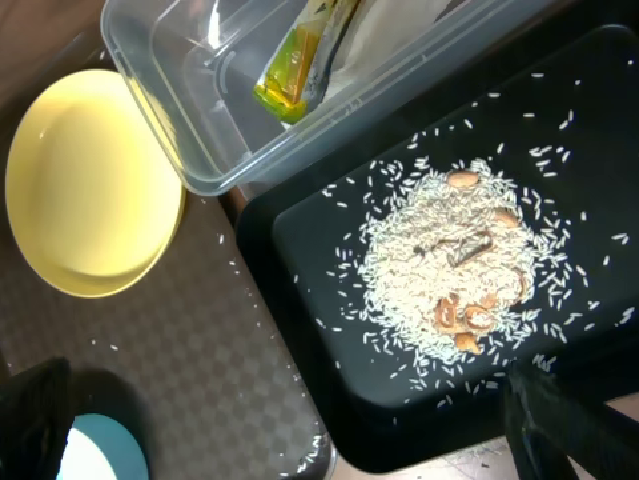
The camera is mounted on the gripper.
1. Is the yellow plate at (x=95, y=192) to the right of the tool center point of the end effector? (Y/N)
N
2. Will moving the gripper forward by 10 cm undershoot the yellow plate at (x=95, y=192) at the fingertips? (Y/N)
Y
